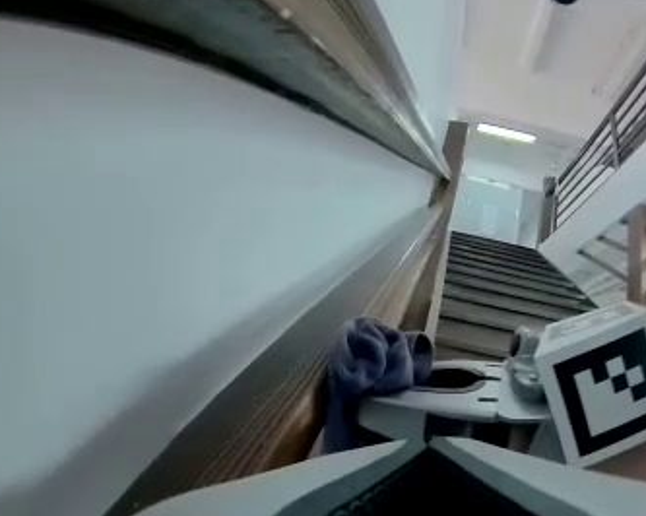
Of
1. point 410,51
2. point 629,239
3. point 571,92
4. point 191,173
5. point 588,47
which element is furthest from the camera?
point 571,92

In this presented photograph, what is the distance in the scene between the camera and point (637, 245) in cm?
109.6

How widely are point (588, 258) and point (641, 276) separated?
0.860m

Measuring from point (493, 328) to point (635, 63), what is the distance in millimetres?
4913

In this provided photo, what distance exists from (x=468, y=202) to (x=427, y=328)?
4920 millimetres

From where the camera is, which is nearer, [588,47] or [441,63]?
[441,63]

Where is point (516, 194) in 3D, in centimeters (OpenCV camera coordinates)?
(372.0, -139.6, 493.6)

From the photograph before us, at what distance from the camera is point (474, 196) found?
522.3cm

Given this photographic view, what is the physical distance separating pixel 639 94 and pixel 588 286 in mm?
1973

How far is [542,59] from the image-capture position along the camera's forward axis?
11.322 feet

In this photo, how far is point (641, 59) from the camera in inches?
86.38

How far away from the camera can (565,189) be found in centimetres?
273.1

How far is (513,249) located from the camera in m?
2.848

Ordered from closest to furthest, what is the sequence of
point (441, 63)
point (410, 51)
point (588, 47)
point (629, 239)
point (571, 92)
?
point (410, 51), point (441, 63), point (629, 239), point (588, 47), point (571, 92)

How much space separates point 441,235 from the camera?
4.945ft

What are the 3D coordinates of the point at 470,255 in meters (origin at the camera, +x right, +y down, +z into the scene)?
(1.307, -0.052, 2.420)

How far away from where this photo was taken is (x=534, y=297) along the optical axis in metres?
1.592

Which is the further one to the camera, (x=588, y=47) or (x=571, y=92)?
(x=571, y=92)

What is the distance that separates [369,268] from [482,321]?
116.0 cm

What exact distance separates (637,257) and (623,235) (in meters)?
0.535

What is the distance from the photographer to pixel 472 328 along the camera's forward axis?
1.238 meters

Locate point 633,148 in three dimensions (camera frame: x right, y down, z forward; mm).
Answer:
(2395, -1053, 1468)
